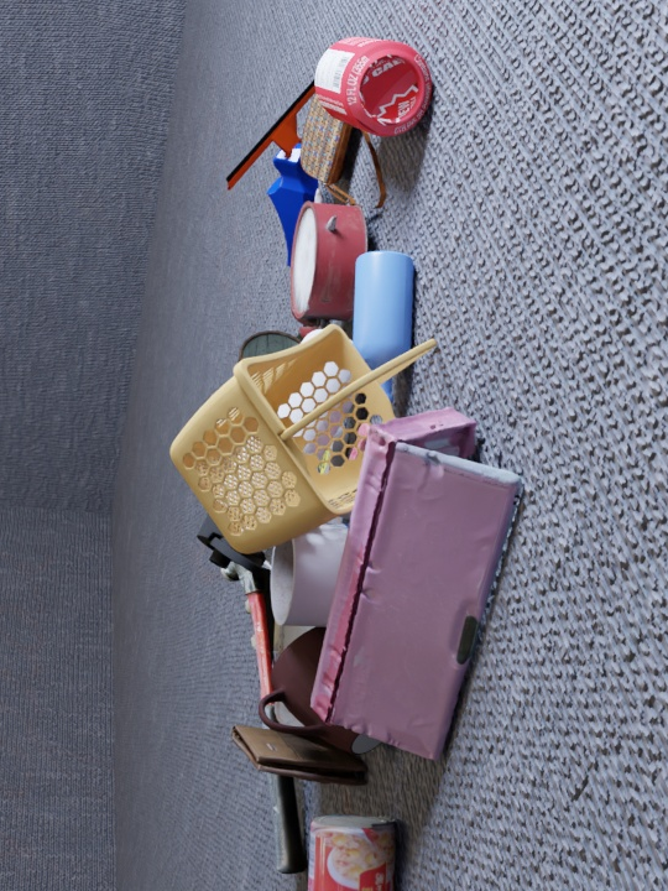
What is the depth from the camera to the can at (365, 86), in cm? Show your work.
Edges: (313, 85), (432, 85)
Physical size across the view ≈ 10.2 cm
Size in pixels = 432 - 313 = 119 px
Focal length ≈ 1140 px
Distance from the camera = focal length · physical size / size in pixels = 1140 · 10.2 / 119 = 97.7 cm
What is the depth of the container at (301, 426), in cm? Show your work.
Edges: (339, 325), (227, 542)
Physical size across the view ≈ 17.9 cm
Size in pixels = √((339 - 227)² + (542 - 325)²) = 244 px
Distance from the camera = focal length · physical size / size in pixels = 1140 · 17.9 / 244 = 83.6 cm
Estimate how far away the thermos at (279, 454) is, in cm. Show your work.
Edges: (176, 468), (385, 375)
Physical size across the view ≈ 20.1 cm
Size in pixels = √((385 - 176)² + (468 - 375)²) = 229 px
Distance from the camera = focal length · physical size / size in pixels = 1140 · 20.1 / 229 = 100.1 cm
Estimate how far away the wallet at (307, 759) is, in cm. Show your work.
Edges: (232, 739), (367, 768)
Physical size across the view ≈ 12.2 cm
Size in pixels = √((367 - 232)² + (768 - 739)²) = 138 px
Distance from the camera = focal length · physical size / size in pixels = 1140 · 12.2 / 138 = 100.8 cm
